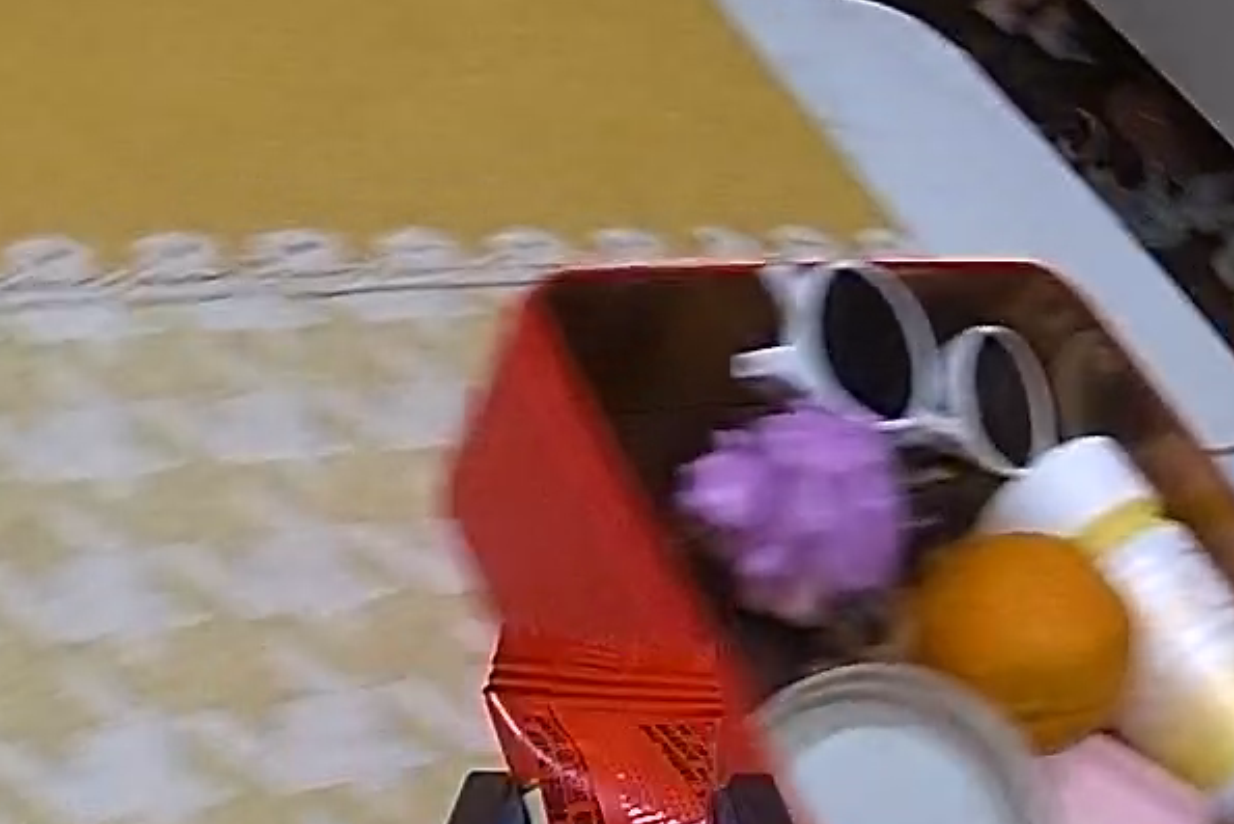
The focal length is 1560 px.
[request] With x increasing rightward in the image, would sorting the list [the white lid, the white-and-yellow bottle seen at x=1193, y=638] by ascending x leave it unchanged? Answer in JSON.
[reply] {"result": "yes"}
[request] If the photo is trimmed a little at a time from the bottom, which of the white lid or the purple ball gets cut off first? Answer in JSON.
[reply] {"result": "the white lid"}
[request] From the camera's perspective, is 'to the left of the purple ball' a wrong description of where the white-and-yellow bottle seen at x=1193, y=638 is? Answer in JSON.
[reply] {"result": "yes"}
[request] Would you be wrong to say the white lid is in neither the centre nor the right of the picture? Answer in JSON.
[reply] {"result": "yes"}
